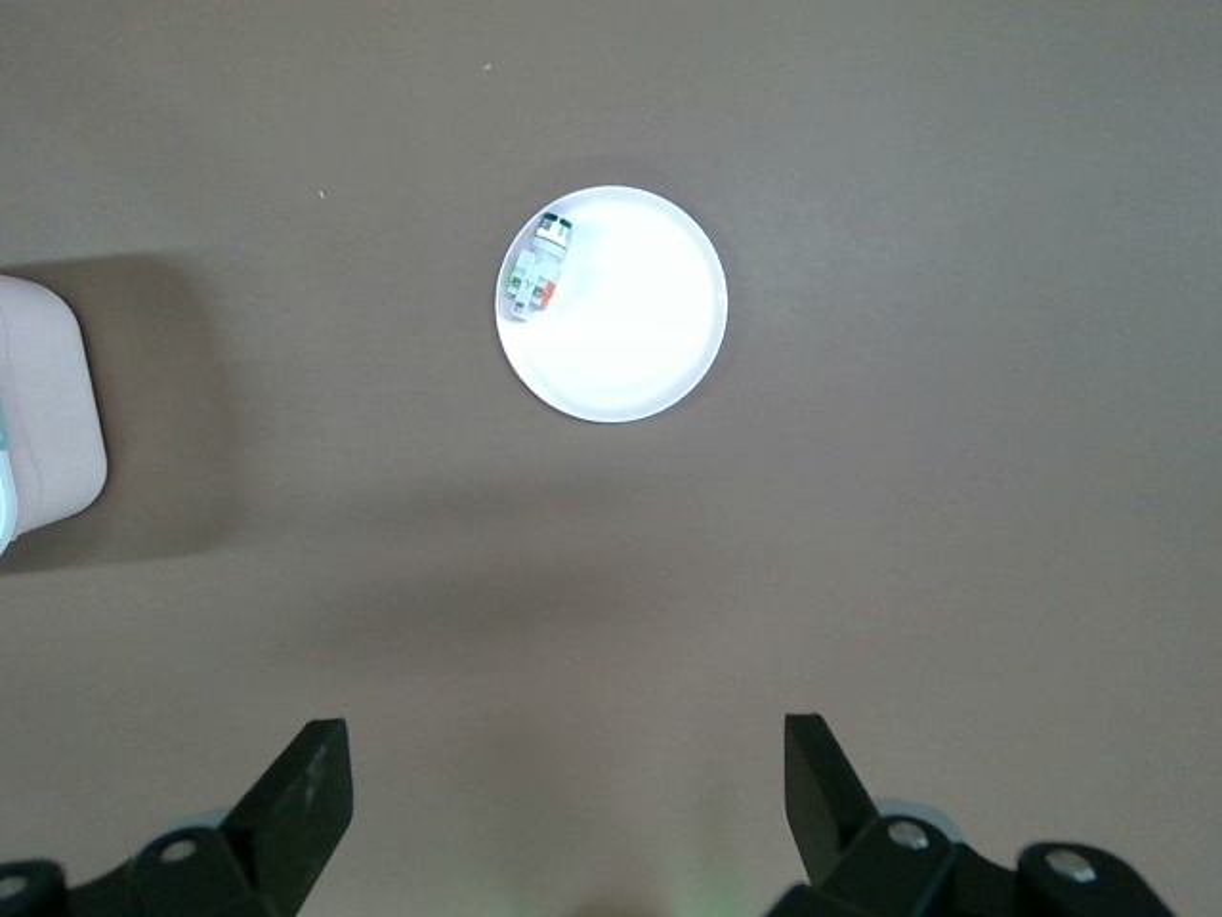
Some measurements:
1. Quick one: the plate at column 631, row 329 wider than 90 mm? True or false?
True.
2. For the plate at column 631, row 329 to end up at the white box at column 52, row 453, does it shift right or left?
Left.
